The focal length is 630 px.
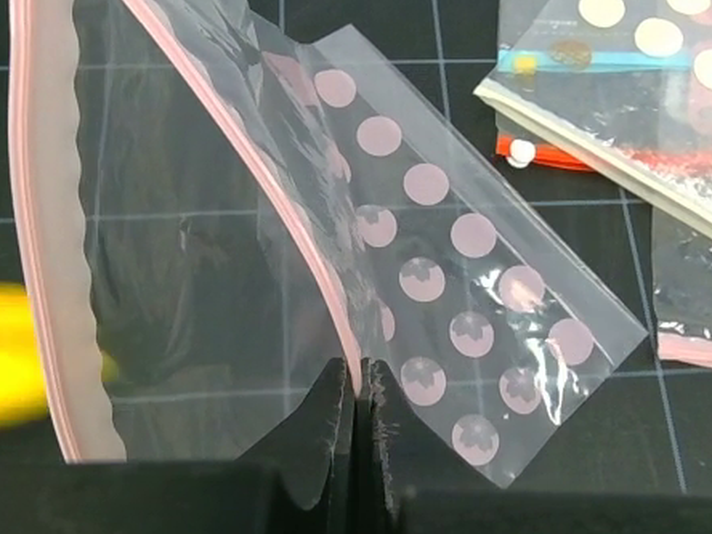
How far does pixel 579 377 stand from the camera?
341 millimetres

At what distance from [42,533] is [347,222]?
340mm

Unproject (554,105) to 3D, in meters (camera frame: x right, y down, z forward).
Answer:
(0.123, -0.100, 0.393)

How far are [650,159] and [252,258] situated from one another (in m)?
0.24

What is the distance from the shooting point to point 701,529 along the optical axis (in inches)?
1.26

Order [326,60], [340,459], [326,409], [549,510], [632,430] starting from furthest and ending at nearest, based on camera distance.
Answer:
1. [326,60]
2. [632,430]
3. [326,409]
4. [340,459]
5. [549,510]

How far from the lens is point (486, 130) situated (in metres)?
0.40

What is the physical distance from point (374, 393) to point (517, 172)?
29.9 cm

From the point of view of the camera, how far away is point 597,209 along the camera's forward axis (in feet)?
1.25

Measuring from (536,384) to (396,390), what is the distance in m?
0.24

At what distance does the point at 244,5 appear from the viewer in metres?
0.43

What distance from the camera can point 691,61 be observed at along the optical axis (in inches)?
15.68

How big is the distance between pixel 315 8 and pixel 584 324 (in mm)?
272

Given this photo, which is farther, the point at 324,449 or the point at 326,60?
the point at 326,60

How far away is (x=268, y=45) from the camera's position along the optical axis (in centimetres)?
41.9

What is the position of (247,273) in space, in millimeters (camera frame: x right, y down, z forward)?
(-61, 4, 358)

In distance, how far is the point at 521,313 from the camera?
35.4 cm

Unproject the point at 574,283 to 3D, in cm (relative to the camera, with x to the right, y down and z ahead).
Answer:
(12.8, 1.0, 36.3)

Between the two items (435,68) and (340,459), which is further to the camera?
(435,68)

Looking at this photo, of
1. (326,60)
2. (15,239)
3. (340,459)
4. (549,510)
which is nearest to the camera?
(549,510)

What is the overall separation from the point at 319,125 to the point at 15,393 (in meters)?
0.23

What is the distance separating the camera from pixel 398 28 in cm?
43.0
